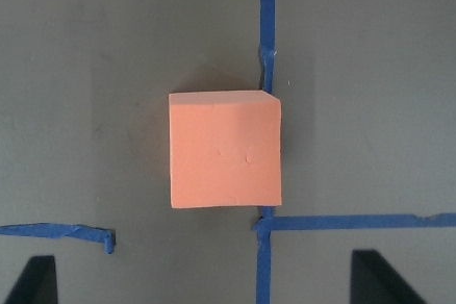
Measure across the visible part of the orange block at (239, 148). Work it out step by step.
Real size ≈ 6.0 cm
Edge pixels: (169, 150), (279, 148)
Size in the image = sqrt((279 - 169)^2 + (150 - 148)^2) = 110 px
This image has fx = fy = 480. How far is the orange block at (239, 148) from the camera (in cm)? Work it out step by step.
Depth = focal length * real size / size in the image = 480 * 6.0 / 110 = 26.2 cm
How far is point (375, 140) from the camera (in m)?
0.329
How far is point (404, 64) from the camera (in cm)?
32.5
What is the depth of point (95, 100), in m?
0.319
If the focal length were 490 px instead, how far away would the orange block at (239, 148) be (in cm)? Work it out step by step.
Depth = focal length * real size / size in the image = 490 * 6.0 / 110 = 26.7 cm
